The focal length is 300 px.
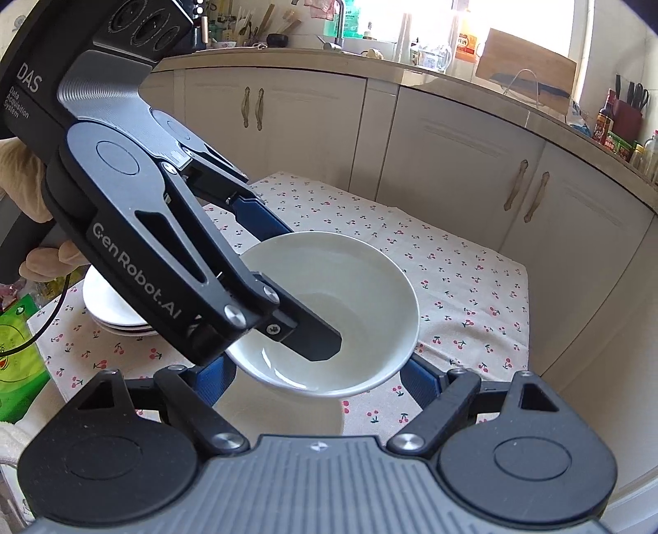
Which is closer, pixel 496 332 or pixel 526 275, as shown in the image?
pixel 496 332

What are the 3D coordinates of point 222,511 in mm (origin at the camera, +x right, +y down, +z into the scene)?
(-15, 37, 37)

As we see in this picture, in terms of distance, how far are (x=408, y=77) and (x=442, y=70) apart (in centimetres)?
11.8

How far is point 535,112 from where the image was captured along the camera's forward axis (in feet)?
1.497

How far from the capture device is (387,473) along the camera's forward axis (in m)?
0.046

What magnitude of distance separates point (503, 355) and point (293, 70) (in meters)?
0.871

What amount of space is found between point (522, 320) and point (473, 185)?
437 millimetres

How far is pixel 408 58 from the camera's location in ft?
2.943

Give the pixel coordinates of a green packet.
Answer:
[21,356]

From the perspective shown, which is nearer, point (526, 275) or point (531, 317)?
point (526, 275)

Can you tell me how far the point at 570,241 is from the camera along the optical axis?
1.925 ft

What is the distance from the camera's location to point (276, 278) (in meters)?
0.177

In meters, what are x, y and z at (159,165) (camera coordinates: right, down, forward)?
(-0.061, -0.044, 0.100)

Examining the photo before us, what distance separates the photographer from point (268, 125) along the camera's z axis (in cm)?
88.9

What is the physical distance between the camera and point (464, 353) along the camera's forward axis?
324 millimetres

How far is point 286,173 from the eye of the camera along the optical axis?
66.2cm

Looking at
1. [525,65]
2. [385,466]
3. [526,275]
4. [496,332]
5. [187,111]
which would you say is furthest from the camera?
[187,111]

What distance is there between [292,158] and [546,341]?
3.306ft
